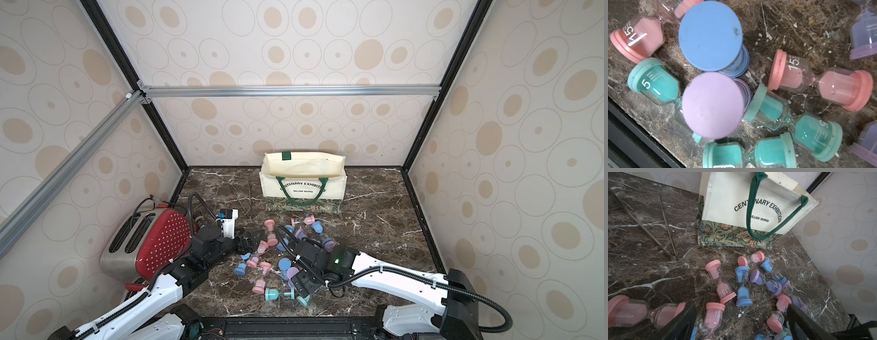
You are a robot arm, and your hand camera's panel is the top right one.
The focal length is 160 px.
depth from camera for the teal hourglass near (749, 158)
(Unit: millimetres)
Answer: 181 millimetres or so.
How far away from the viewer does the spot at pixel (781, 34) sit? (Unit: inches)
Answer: It's about 8.1 inches away.
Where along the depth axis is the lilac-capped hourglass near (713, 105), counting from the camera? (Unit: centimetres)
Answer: It's about 10.9 centimetres away.
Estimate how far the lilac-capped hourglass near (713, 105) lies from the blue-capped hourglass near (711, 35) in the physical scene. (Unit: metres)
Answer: Looks like 0.043 metres.
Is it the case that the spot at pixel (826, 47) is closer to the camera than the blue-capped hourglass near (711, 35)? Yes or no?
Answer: no
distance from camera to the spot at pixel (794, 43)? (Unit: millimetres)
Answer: The camera is 204 millimetres from the spot at pixel (794, 43).
